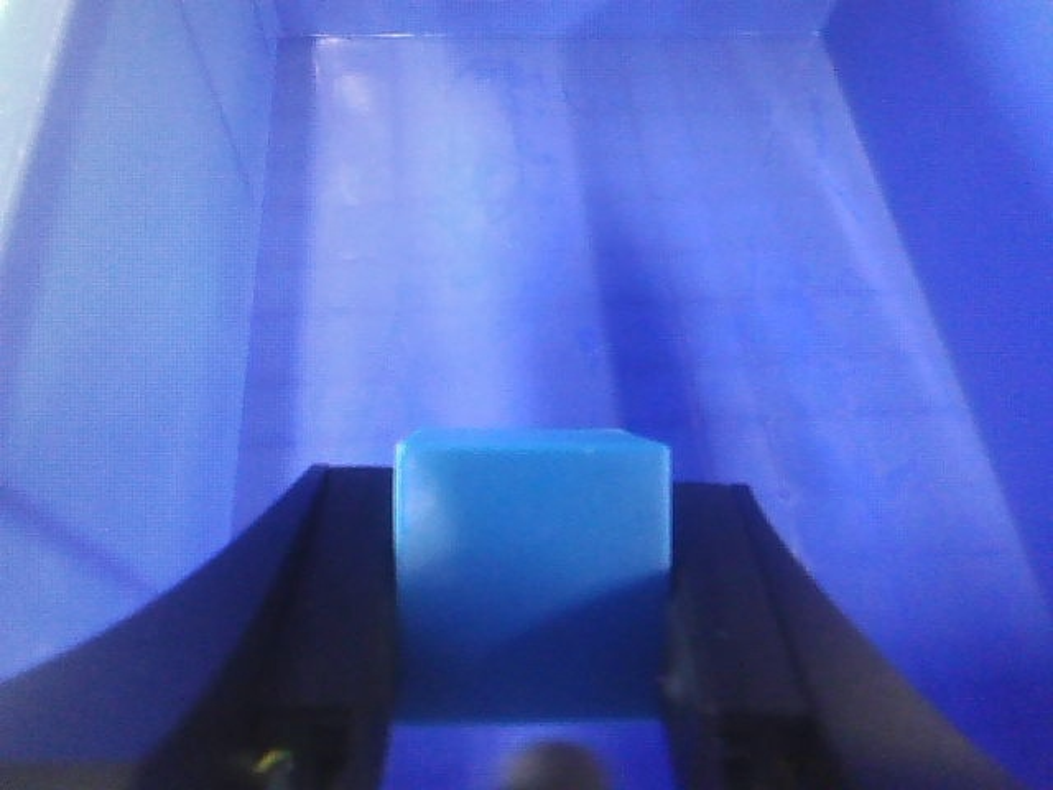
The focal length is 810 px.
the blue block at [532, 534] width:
3.2 centimetres.
